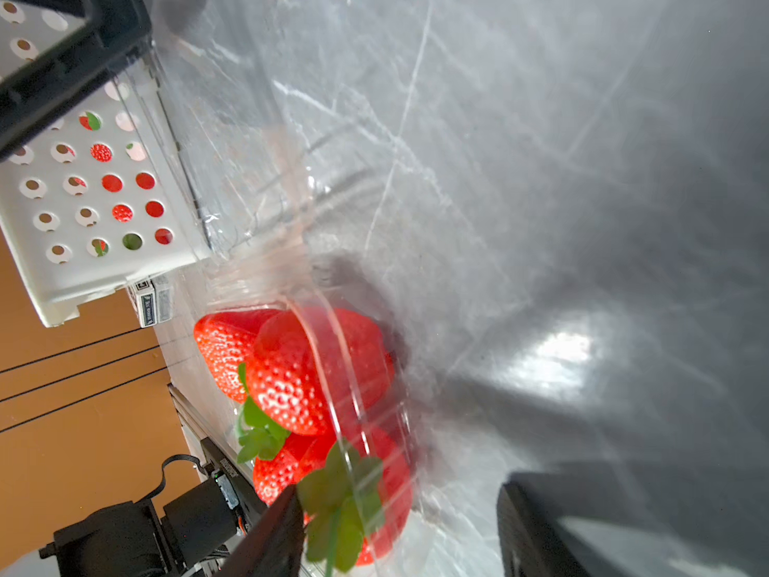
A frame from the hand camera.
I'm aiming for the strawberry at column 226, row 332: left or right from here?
Left.
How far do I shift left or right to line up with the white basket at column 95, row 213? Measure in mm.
Left 159 millimetres.
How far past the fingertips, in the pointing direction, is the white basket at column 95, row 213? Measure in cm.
11.6 centimetres.
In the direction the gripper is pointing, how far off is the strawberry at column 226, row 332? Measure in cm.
5.0 centimetres.
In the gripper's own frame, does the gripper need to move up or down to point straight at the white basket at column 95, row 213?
Up.
